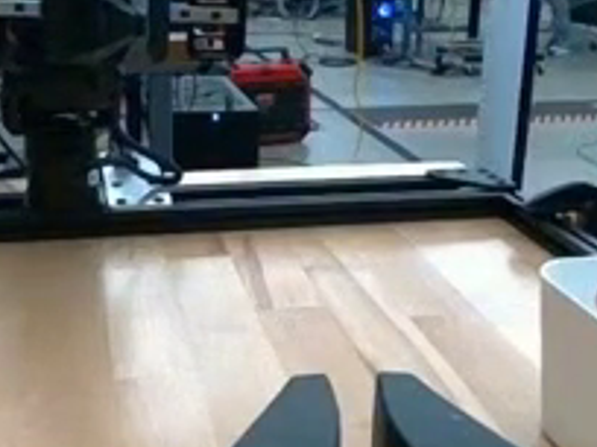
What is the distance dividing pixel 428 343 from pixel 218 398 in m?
0.14

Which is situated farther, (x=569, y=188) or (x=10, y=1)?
(x=569, y=188)

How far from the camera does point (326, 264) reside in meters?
0.70

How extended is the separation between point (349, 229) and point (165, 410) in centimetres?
33.3

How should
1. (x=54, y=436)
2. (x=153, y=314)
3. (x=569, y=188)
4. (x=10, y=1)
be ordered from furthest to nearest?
(x=569, y=188) > (x=153, y=314) > (x=10, y=1) > (x=54, y=436)

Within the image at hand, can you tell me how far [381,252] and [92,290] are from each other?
0.22 m

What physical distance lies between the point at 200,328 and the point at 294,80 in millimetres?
3531

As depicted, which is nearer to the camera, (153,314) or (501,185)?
(153,314)

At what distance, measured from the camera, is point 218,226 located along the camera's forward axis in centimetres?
77.9

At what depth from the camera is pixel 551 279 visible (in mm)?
441

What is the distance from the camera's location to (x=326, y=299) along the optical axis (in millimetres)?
632

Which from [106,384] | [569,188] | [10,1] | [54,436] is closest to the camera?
[54,436]

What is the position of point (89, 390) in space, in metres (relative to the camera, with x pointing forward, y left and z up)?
(0.503, 0.111, -0.089)

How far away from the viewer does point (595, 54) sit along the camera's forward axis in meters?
5.49

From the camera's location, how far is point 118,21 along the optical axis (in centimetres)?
52.5

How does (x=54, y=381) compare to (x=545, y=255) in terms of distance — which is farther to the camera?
(x=545, y=255)

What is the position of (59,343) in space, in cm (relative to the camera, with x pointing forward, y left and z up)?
(55.6, 14.0, -7.1)

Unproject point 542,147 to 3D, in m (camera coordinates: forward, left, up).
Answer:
(4.257, -1.060, 0.326)

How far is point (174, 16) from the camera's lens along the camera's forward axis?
592 millimetres

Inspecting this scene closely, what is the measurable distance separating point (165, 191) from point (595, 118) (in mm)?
4202

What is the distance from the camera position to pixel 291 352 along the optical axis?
1.818 ft

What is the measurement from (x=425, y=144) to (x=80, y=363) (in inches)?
131.25

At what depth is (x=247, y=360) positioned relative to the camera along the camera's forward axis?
21.25 inches
